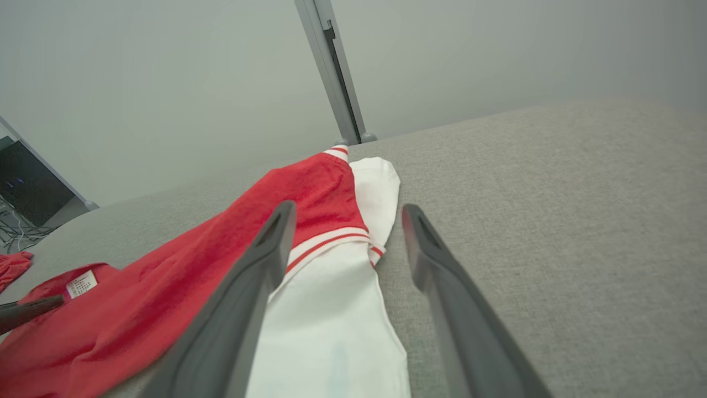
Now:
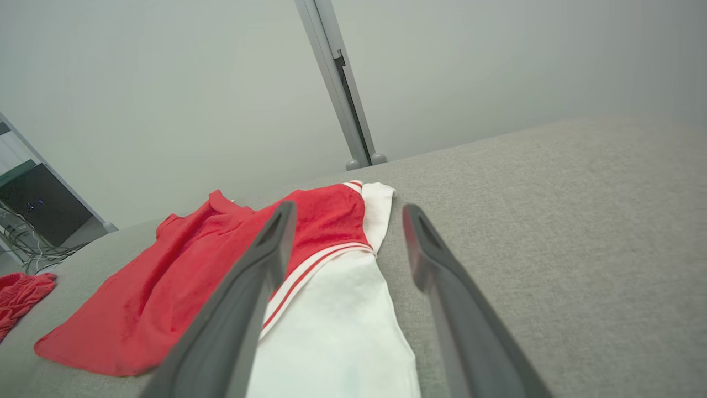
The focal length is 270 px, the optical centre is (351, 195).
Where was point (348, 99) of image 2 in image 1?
[338, 74]
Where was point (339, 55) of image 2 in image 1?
[329, 26]
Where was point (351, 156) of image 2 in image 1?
[340, 134]
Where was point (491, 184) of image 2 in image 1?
[482, 162]
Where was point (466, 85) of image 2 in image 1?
[460, 62]
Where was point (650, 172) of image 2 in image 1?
[644, 152]
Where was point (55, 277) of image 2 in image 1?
[31, 256]
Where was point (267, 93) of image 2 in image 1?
[252, 65]
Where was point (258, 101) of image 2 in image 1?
[242, 74]
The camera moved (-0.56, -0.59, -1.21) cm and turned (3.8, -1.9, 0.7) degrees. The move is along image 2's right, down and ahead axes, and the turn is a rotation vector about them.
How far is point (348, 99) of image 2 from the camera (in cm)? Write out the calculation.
Same point in image 1: (338, 74)
Lens distortion: small
With the camera's turn undone = (338, 74) rotated by (-3.8, 1.9, -0.7) degrees = (346, 95)
Disparity in y = 95 - 99 = -4 px, too small to triangulate
Depth ≈ 65.1 cm
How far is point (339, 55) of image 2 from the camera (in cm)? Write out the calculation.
Same point in image 1: (329, 26)
Lens distortion: small
With the camera's turn undone = (329, 26) rotated by (-3.8, 1.9, -0.7) degrees = (337, 51)
Disparity in y = 51 - 55 = -4 px, too small to triangulate
Depth ≈ 58.5 cm
